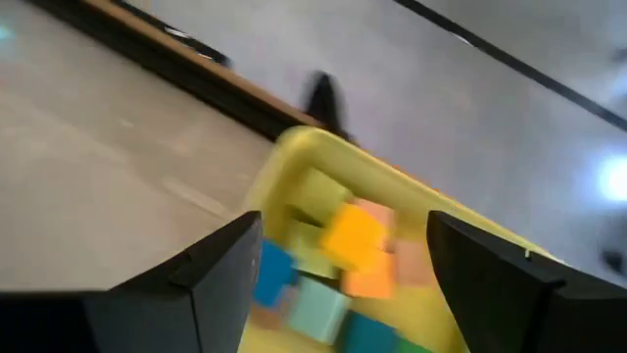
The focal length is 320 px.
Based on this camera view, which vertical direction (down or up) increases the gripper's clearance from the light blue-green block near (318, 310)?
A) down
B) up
B)
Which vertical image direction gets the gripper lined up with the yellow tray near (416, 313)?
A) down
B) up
A)
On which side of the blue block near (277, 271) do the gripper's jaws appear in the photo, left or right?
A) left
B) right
B)
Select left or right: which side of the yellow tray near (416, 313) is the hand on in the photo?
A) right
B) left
B)
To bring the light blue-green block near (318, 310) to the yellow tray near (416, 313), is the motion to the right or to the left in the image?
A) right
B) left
A)
